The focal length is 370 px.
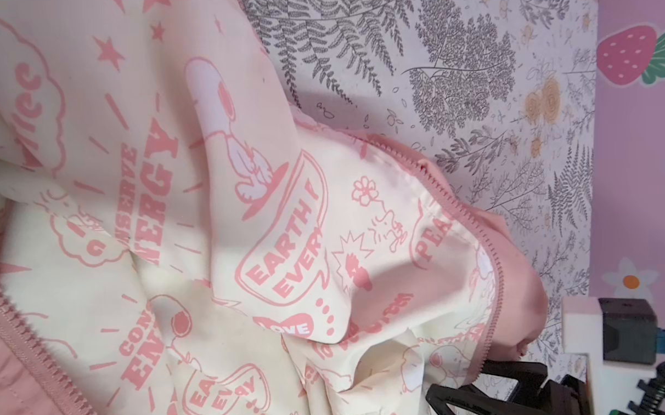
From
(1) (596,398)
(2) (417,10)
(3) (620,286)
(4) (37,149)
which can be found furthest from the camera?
(3) (620,286)

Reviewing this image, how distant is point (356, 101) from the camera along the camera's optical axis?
270 mm

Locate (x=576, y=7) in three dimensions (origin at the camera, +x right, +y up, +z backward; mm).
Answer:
(266, 201, -468)

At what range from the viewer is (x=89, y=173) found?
0.400ft

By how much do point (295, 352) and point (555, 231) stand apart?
1.239ft

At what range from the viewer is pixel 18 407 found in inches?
4.80

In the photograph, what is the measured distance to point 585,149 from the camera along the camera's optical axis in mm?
503

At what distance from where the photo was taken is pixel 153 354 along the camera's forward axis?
0.526 ft

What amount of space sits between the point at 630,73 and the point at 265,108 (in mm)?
576

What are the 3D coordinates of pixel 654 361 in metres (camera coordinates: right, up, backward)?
(0.190, -0.087, -0.227)

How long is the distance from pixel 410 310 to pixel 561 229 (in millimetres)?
356

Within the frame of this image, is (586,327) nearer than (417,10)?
Yes

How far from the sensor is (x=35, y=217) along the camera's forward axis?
0.460 ft

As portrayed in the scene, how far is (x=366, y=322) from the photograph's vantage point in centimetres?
19.2

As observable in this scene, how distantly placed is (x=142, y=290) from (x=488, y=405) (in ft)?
0.79

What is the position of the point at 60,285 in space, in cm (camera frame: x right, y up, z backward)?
(-11.5, -3.1, -14.2)

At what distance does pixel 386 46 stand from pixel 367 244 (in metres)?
0.15

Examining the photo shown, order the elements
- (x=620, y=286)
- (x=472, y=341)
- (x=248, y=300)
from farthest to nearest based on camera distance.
1. (x=620, y=286)
2. (x=472, y=341)
3. (x=248, y=300)

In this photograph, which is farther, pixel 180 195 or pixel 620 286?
pixel 620 286

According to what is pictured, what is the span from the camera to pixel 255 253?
141 millimetres

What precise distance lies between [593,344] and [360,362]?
0.15 meters

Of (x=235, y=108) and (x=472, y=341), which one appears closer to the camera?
(x=235, y=108)

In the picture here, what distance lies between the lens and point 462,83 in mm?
344
